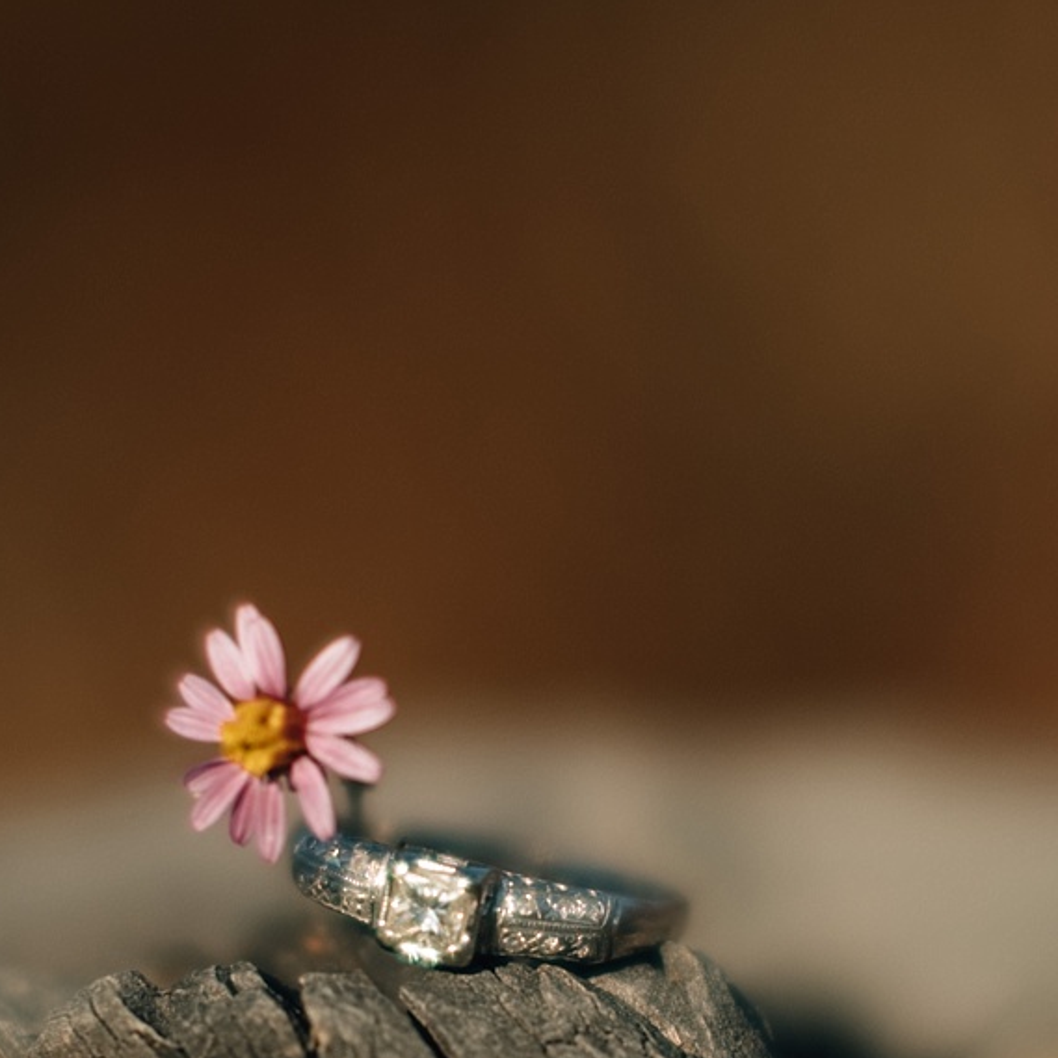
Depth of the pink daisy flower from the viewer? Give it in cm. A rough figure will do.
13 centimeters
Camera-to-spot at 631,956 range? Give it in cm. A rough figure will do.
12 centimeters
The diamond ring at 476,906 — depth? Give it in cm. A rough figure will do.
12 centimeters
